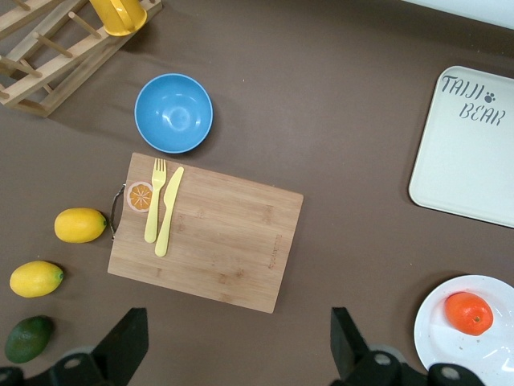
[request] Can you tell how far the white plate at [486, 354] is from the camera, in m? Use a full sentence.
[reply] Measured from the camera, the white plate at [486, 354] is 0.614 meters away.
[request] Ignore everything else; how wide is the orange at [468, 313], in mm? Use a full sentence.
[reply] The true width of the orange at [468, 313] is 73 millimeters.
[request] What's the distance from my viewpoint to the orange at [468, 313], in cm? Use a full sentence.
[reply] In this image, the depth of the orange at [468, 313] is roughly 56.9 centimeters.
